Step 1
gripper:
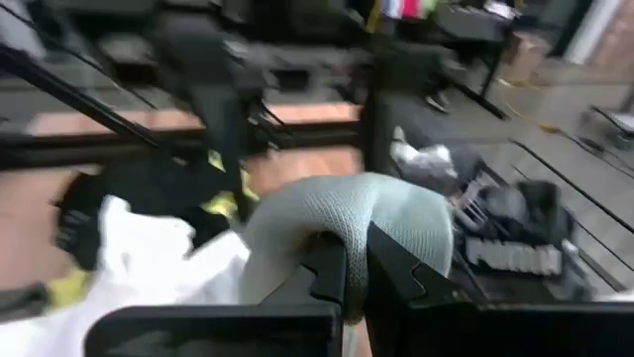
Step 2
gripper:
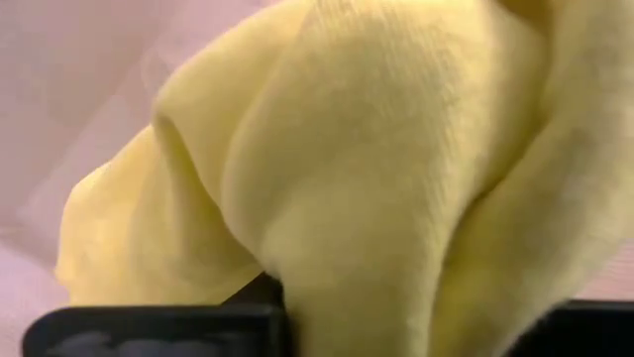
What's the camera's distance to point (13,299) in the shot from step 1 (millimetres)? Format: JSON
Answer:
{"result_mm": 298}
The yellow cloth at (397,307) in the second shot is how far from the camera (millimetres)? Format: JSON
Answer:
{"result_mm": 56}
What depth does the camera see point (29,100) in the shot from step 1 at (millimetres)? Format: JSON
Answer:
{"result_mm": 2292}
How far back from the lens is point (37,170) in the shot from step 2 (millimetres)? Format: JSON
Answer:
{"result_mm": 228}
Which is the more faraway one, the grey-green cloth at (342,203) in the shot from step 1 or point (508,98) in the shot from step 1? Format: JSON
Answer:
{"result": "point (508,98) in the shot from step 1"}
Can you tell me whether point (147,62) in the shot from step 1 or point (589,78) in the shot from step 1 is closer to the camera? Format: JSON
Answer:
{"result": "point (147,62) in the shot from step 1"}
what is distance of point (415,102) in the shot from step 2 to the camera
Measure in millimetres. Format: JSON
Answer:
{"result_mm": 60}
